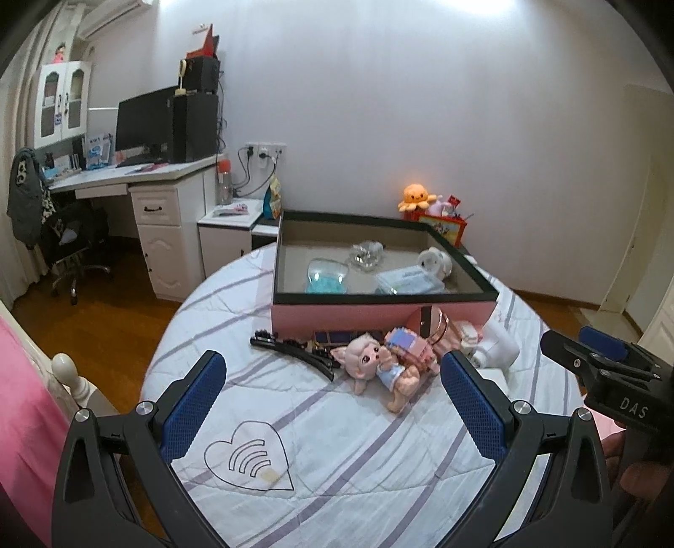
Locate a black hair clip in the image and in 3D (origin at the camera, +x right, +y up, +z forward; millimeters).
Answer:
(295, 352), at (-34, -73, 245)

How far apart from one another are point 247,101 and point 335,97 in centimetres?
50.4

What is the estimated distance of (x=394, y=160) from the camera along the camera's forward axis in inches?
52.57

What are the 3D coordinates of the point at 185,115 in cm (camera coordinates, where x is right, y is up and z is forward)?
(-69.7, 77.8, 92.4)

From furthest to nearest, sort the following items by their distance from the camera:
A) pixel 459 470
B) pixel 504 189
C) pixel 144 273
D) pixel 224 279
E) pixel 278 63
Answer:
1. pixel 144 273
2. pixel 504 189
3. pixel 278 63
4. pixel 224 279
5. pixel 459 470

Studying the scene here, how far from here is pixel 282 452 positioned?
162 mm

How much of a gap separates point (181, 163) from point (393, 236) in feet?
3.730

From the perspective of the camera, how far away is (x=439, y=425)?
193 mm

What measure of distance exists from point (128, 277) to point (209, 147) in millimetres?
1027

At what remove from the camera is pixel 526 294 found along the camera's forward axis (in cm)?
173.7

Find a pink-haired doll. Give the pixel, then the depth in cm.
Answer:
[379, 369], 21.5 cm

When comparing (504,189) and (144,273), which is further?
(144,273)

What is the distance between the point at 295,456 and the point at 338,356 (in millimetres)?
101

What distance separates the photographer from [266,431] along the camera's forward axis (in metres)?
0.175

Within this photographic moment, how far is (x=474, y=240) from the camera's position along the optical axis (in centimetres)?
155.0

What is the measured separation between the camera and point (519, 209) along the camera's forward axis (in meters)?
1.393

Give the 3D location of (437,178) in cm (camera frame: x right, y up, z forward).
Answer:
(63.1, 58.6, 136.6)

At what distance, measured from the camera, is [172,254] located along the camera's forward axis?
3.667ft

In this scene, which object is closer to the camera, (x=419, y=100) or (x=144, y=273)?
(x=419, y=100)
